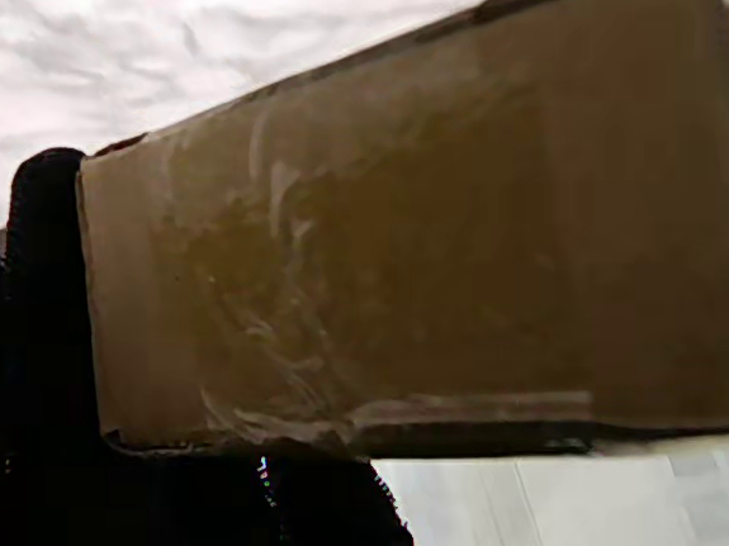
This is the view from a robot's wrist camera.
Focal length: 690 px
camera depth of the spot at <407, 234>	7.1cm.
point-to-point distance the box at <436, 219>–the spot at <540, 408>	2.0cm.
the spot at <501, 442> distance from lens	7.2cm.
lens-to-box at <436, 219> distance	7.0cm.
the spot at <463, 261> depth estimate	7.0cm.
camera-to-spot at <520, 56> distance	6.5cm.
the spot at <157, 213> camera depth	8.3cm.
